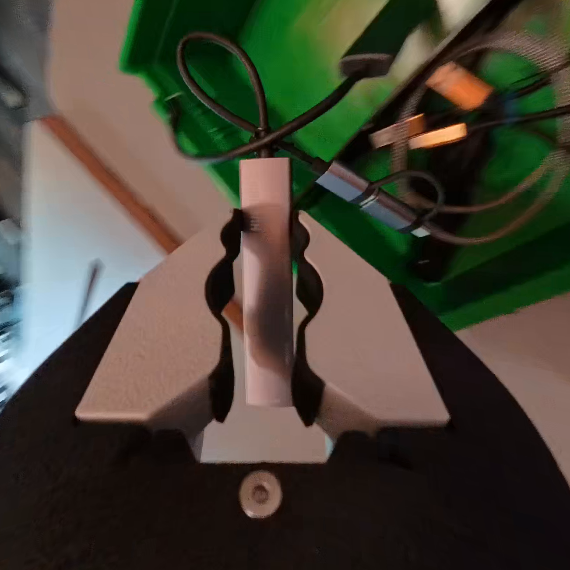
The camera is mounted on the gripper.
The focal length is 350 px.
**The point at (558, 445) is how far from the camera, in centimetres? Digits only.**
33.3

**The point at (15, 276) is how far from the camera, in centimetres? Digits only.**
305.9

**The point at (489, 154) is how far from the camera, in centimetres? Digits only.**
22.7

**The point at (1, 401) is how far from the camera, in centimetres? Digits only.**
444.7

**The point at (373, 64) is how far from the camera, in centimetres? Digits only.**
14.7

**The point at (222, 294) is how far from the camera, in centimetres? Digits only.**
10.3

